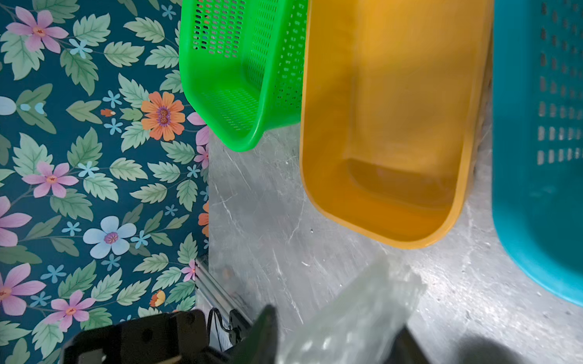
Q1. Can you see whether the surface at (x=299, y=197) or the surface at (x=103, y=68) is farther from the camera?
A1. the surface at (x=103, y=68)

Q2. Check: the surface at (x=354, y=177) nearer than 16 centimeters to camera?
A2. no

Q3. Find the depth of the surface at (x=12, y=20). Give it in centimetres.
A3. ~47.9 centimeters

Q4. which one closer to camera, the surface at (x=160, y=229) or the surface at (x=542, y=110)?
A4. the surface at (x=542, y=110)

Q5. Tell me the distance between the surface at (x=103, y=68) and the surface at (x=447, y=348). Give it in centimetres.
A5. ~71.4 centimeters

